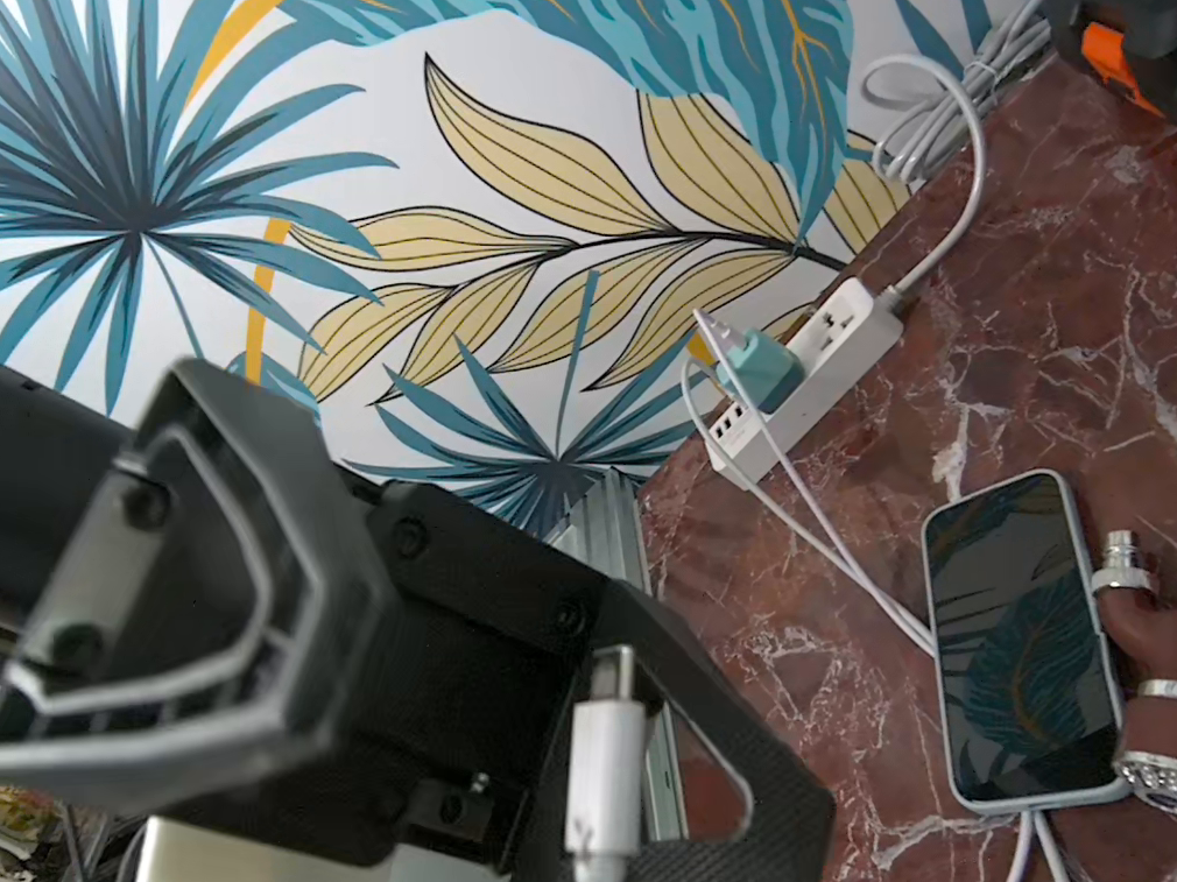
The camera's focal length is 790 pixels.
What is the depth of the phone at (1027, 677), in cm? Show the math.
True span ~ 15.0 cm
Edge pixels: (1003, 482), (1043, 808)
Span in pixels = sqrt((1043 - 1003)**2 + (808 - 482)**2) = 328 px
Depth = focal length * true span / span in pixels = 790 * 15.0 / 328 = 36.1 cm
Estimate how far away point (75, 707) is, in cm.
10.7
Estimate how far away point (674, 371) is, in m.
0.740
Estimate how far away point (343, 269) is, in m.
0.660
